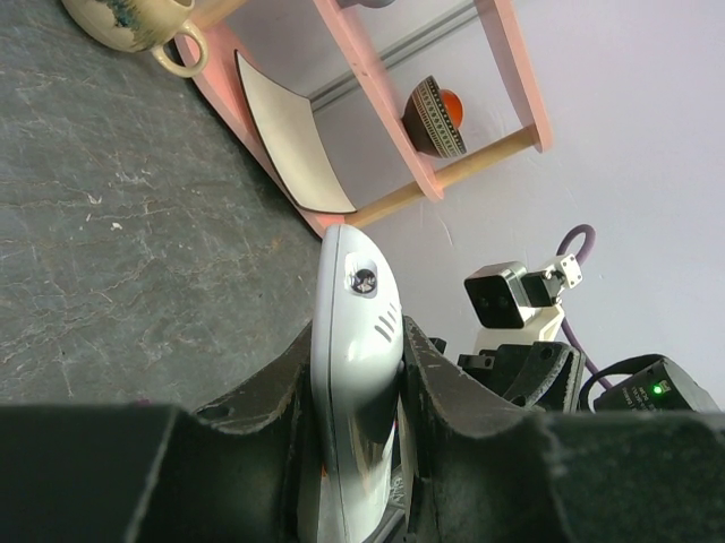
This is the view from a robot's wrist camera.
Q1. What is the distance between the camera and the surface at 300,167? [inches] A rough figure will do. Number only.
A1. 25

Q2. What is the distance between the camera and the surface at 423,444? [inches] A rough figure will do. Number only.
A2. 3

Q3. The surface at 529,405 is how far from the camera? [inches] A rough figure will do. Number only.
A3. 9

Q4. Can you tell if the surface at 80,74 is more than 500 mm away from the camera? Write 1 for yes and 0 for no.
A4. 0

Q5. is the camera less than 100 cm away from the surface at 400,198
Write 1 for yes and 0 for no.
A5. 1

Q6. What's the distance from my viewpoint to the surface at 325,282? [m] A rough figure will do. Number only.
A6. 0.10

